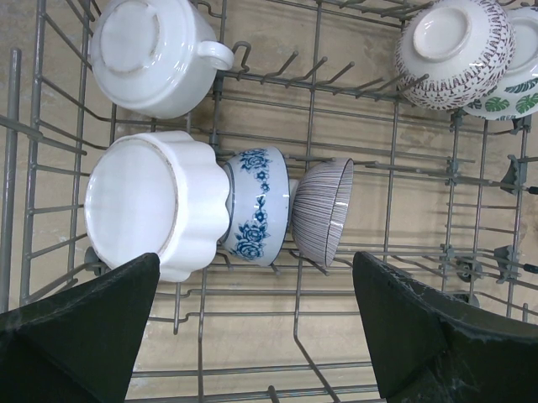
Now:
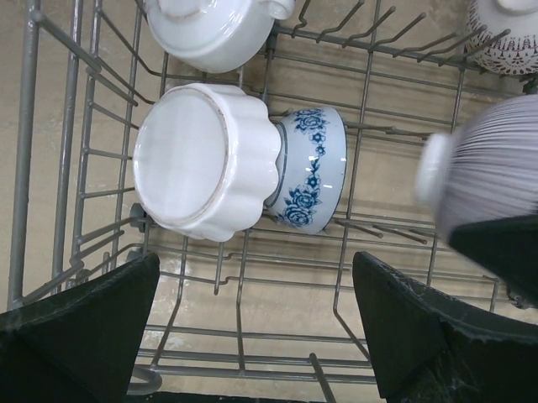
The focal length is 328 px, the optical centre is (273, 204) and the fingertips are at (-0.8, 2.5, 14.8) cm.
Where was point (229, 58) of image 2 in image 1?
[177, 105]
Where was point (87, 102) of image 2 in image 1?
[30, 165]
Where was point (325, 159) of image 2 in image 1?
[270, 195]
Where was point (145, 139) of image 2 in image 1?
[95, 187]
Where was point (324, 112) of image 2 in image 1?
[267, 152]
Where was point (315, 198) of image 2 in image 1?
[264, 232]
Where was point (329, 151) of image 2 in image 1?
[273, 187]
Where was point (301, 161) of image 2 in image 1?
[248, 199]
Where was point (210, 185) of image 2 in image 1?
[163, 232]
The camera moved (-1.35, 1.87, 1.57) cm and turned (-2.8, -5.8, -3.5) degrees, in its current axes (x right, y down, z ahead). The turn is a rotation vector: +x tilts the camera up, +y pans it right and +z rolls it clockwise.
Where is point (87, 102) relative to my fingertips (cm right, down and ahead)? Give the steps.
Match in image 1: (30, 165)
Lens distortion: small
Without the rotation = (30, 165) rotated by (2.8, 5.8, 3.5) degrees = (79, 139)
Disparity in y = 139 - 102 = 37 px
Pixels from centre = 139 - 204 = -65 px
Depth = (focal length * move down - pixels from centre * move ahead) / disparity = (328 * 1.87 - (-65) * 1.57) / 37 = (613.36 - (-102.05)) / 37 = 715.41 / 37 = 19.3 cm
Right of the camera ~ -11.1 cm
Down from the camera ~ -6.1 cm
Offset = (right, down, depth) - fingertips = (-11.1, -6.1, 19.3) - (-0.8, 2.5, 14.8) = (-10.3, -8.6, 4.5) cm
Between the fingers? no
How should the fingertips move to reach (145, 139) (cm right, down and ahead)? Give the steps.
Match in image 1: (95, 187)
Lens distortion: small
Without the rotation = (95, 187) rotated by (2.8, 5.8, 3.5) degrees = (137, 163)
Disparity in y = 163 - 139 = 24 px
Pixels from centre = 163 - 204 = -41 px
Depth = (focal length * move down - pixels from centre * move ahead) / disparity = (328 * 1.87 - (-41) * 1.57) / 24 = (613.36 - (-64.37)) / 24 = 677.73 / 24 = 28.2 cm
Right of the camera = (x - centre x) * depth / focal length = (145 - 273) * 28.2 / 328 = -11.0 cm
Down from the camera = (y - centre y) * depth / focal length = (139 - 204) * 28.2 / 328 = -5.6 cm
Offset = (right, down, depth) - fingertips = (-11.0, -5.6, 28.2) - (-0.8, 2.5, 14.8) = (-10.2, -8.1, 13.4) cm
Between the fingers? no
